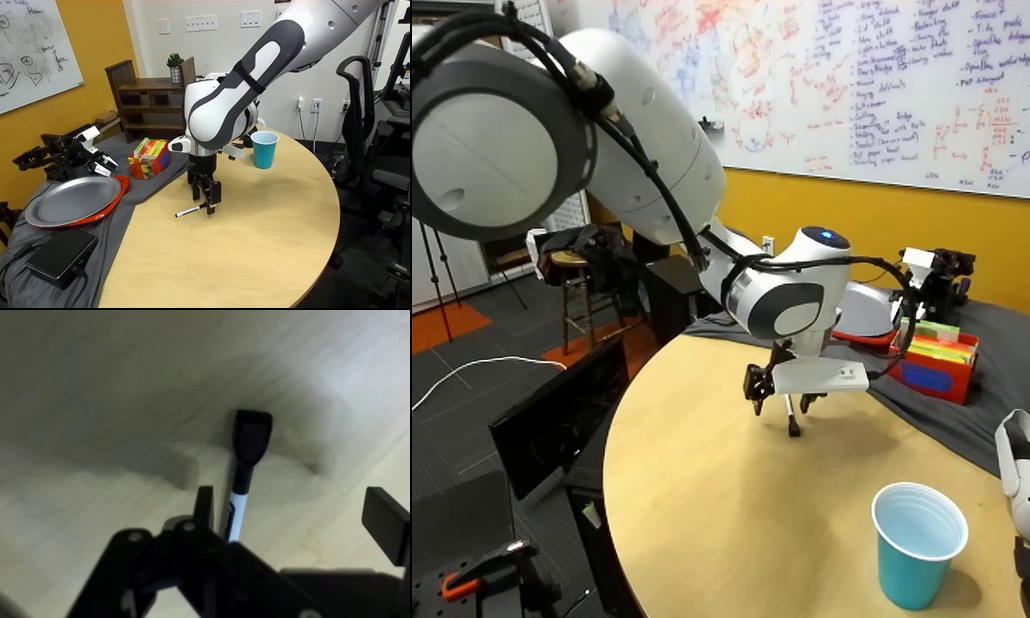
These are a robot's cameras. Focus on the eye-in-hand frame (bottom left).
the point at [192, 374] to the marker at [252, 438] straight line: 4.2 cm.
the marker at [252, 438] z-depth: 15.7 cm.
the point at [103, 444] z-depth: 16.2 cm.
